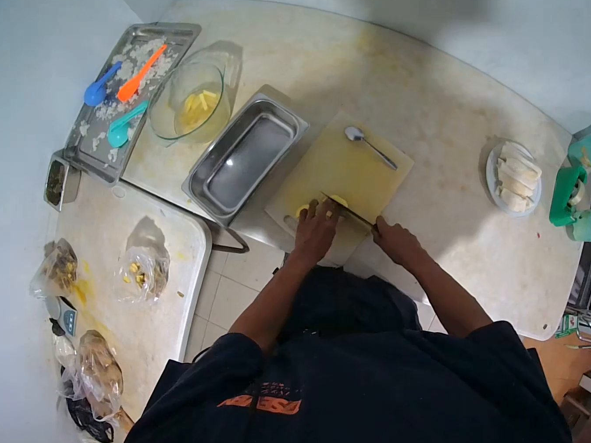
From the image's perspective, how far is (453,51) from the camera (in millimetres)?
607

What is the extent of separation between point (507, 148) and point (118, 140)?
1.217 m

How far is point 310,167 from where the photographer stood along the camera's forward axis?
26.81 inches

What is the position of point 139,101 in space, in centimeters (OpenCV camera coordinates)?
(-56.5, -42.0, 77.3)

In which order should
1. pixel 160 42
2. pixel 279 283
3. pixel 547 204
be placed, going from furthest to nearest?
pixel 160 42, pixel 547 204, pixel 279 283

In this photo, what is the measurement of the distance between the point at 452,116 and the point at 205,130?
0.714 meters

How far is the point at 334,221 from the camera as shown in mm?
638

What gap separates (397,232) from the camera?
0.578 meters

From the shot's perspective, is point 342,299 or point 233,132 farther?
point 233,132

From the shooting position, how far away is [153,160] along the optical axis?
741 mm

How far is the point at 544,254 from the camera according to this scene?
22.26 inches

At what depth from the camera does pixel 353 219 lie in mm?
635

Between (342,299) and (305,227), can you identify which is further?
(305,227)

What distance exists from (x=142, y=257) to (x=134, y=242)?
166mm

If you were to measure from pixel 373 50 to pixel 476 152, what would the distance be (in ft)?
1.420

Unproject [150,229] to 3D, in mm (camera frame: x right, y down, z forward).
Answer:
(-442, 24, 737)

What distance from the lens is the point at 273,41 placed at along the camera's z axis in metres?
0.722

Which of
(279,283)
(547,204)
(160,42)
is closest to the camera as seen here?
(279,283)

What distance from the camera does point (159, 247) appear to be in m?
0.719

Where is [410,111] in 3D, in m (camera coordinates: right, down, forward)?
(0.314, -0.310, 0.659)

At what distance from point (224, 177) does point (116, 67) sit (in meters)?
0.698

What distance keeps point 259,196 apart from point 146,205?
1.210 ft

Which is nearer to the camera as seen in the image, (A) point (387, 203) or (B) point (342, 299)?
(B) point (342, 299)
